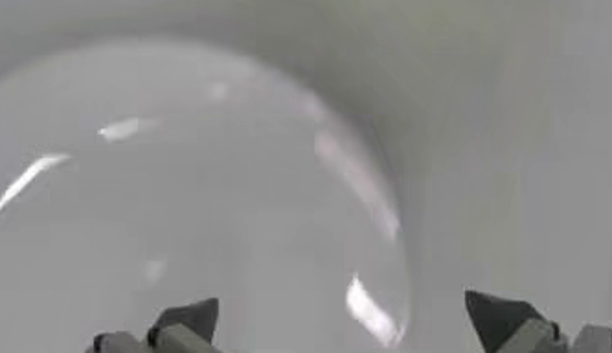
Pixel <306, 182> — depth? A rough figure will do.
That's 39 centimeters.

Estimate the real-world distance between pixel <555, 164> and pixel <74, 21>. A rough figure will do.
Straight line: 37 centimeters.

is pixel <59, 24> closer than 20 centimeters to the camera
no

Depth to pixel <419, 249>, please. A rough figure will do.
It's 44 centimeters away.

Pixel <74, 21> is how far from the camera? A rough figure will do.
It's roughly 35 centimeters from the lens.

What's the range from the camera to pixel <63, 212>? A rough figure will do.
Depth: 35 centimeters.

